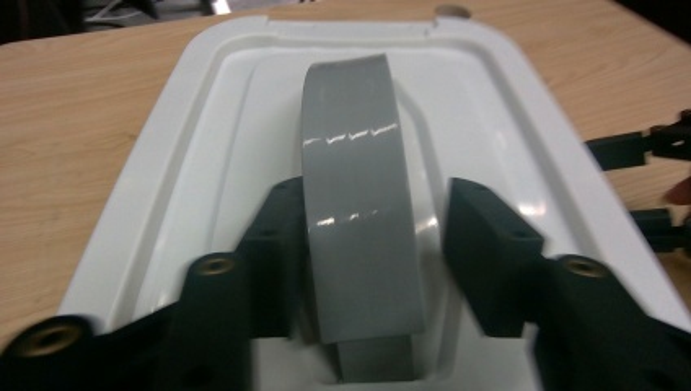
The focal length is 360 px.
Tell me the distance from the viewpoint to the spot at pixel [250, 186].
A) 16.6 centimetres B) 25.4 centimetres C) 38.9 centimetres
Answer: A
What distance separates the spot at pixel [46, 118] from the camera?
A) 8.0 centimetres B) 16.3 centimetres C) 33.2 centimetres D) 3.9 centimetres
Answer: C
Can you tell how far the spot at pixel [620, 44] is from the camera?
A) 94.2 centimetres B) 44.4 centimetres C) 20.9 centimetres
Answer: B
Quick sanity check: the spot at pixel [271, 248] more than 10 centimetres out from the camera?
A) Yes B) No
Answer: B
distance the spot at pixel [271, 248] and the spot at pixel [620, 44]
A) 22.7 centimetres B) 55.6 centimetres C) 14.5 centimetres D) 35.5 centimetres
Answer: B
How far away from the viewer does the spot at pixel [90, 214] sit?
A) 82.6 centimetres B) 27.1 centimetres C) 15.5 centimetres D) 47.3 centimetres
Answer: B
